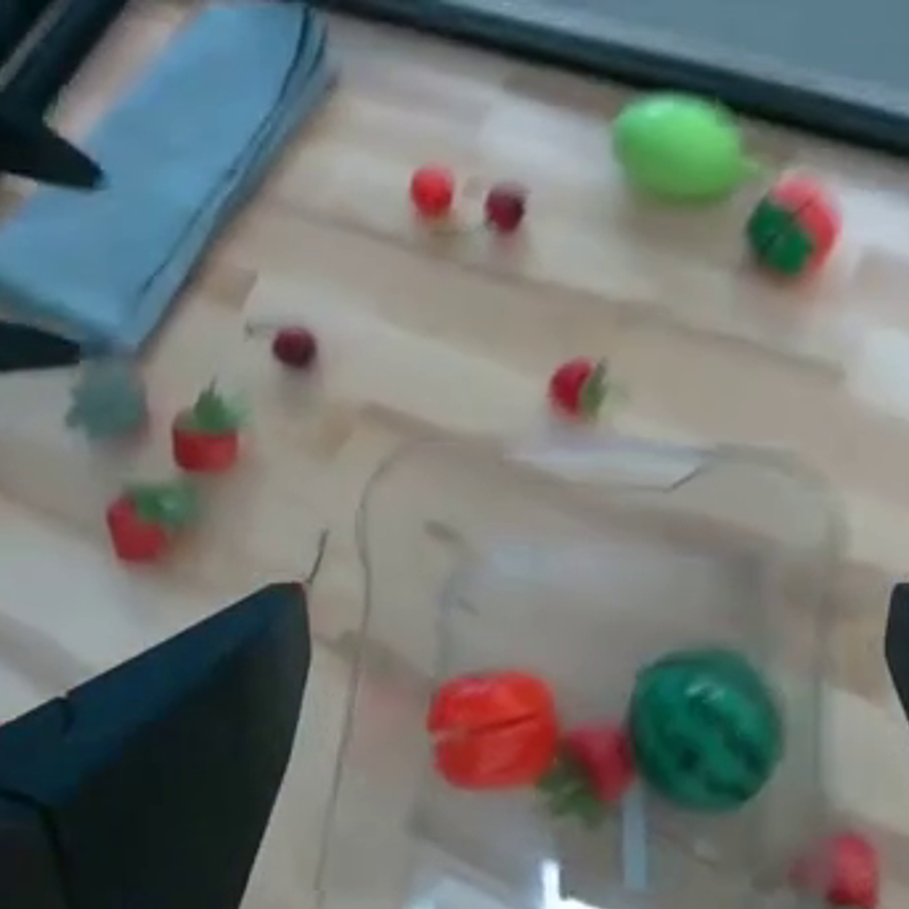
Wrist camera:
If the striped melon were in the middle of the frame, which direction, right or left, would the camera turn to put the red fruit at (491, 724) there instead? left
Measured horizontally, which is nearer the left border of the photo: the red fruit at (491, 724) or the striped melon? the red fruit
